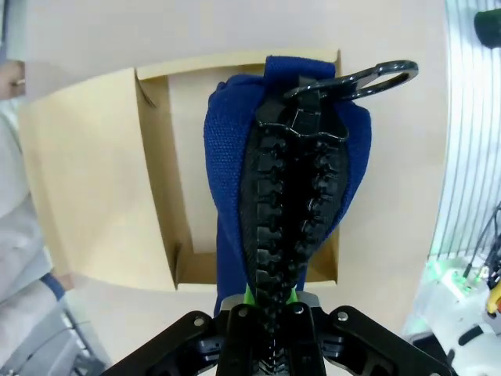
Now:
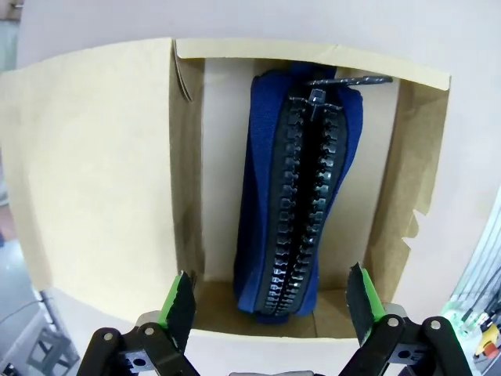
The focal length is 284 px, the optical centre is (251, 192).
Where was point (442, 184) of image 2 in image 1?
[385, 139]
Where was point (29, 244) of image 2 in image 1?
[52, 241]
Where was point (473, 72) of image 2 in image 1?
[392, 36]
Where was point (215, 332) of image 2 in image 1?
[201, 285]
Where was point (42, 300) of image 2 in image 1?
[73, 327]
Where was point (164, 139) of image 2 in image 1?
[138, 135]
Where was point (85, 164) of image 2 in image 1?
[89, 164]
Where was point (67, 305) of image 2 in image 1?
[90, 300]
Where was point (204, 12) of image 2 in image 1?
[160, 41]
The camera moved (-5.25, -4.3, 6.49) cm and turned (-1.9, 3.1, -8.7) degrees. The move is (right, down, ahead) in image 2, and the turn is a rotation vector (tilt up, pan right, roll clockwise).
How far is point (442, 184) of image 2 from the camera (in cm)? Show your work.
Match in image 1: (385, 139)
Lens distortion: too large to triangulate
Depth by eye ≈ 26.2 cm
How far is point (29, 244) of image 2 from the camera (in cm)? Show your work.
Match in image 1: (52, 241)
Lens distortion: too large to triangulate
Depth by eye ≈ 23.9 cm
